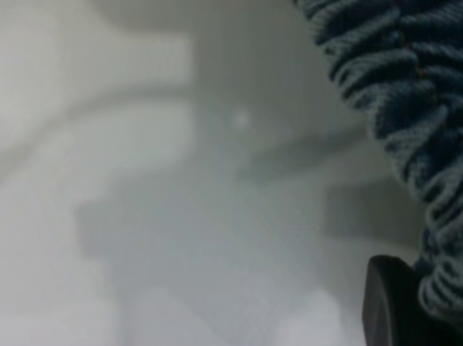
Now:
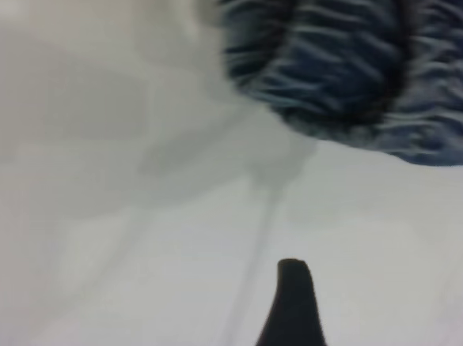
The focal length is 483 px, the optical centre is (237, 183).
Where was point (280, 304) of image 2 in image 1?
on the gripper
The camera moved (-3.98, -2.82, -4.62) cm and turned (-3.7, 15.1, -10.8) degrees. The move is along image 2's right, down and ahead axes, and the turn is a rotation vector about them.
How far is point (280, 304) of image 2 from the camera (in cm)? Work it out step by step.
In image 1: it moves with the camera, so can't triangulate
Depth ≈ 10.1 cm
